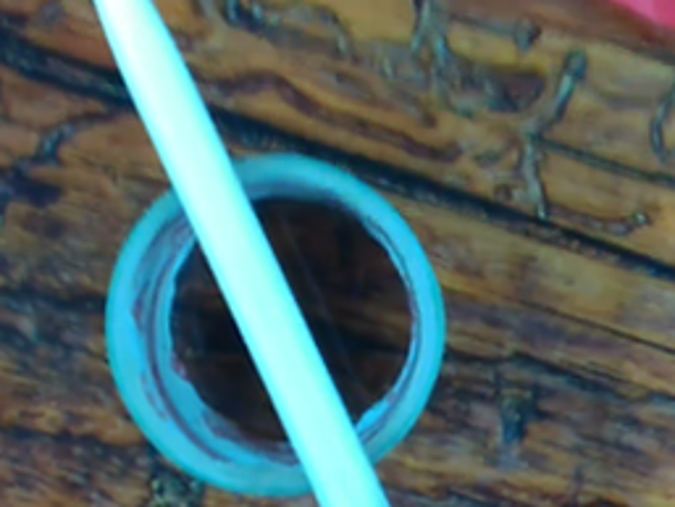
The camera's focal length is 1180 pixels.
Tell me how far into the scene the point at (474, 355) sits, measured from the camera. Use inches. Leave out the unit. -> 13.9
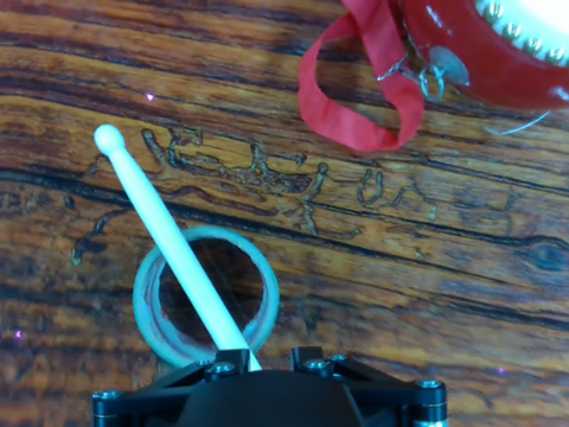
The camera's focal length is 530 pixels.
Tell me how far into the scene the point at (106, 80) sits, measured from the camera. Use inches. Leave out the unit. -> 14.7
